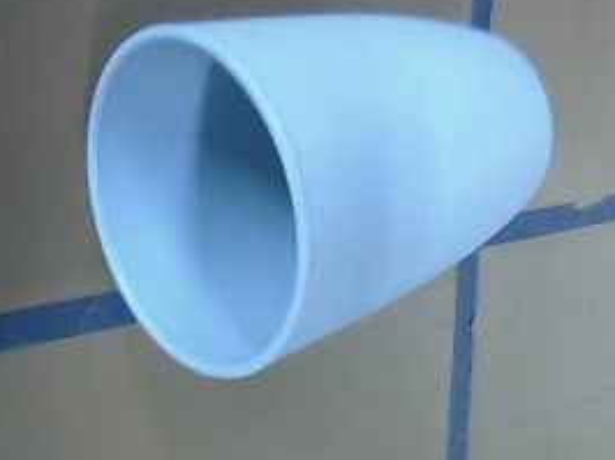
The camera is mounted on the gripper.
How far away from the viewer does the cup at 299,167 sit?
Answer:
Roughly 22.4 cm from the viewpoint.
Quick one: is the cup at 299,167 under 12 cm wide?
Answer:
Yep
